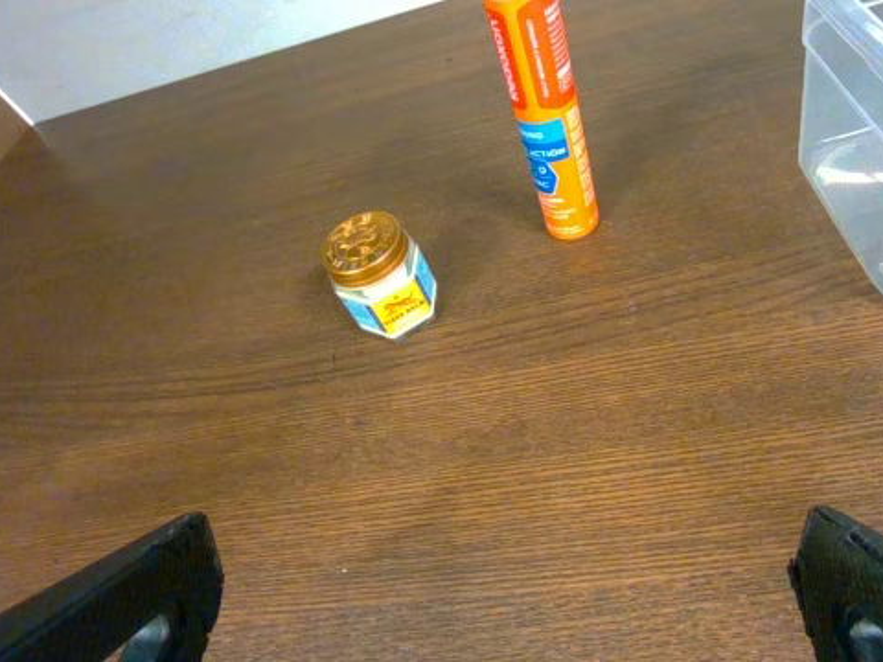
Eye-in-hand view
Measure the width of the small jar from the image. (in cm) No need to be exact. The width of the small jar is 4 cm.
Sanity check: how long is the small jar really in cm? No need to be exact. At its longest, the small jar measures roughly 6 cm.
